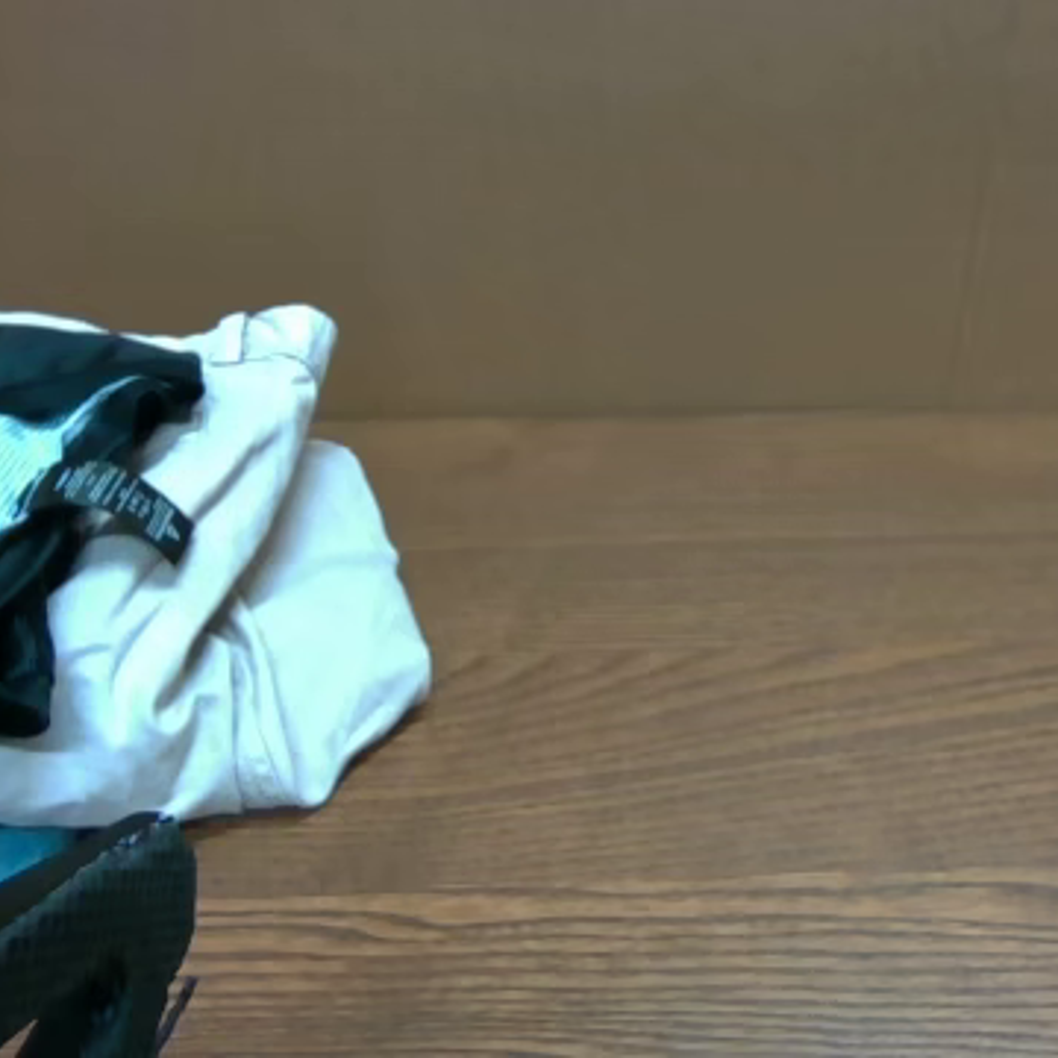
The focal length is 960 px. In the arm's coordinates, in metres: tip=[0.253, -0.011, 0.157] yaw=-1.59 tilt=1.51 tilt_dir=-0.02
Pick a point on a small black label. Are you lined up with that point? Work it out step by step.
Small black label: at (104, 486)
Going straight down, the gripper lands: below the image
Offset right in the image ≈ -0.181 m
Offset up in the image ≈ 0.216 m
Image right, in the arm's axes = (cos(yaw), sin(yaw)) = (cos(-1.59), sin(-1.59)) = (-0.019, -1.000)
Image up, in the arm's axes = (-sin(yaw), cos(yaw)) = (1.000, -0.019)
Move = offset right * image right + offset up * image up = -0.181 * (-0.019, -1.000) + 0.216 * (1.000, -0.019) = (0.219, 0.177) m
Target = tip + move = (0.253, -0.011) + (0.219, 0.177) = (0.472, 0.166) m
Length of the move = sqrt(0.219^2 + 0.177^2) = 0.282 m
Lined up (within 0.02 m)? 0.282 >= 0.02, so no
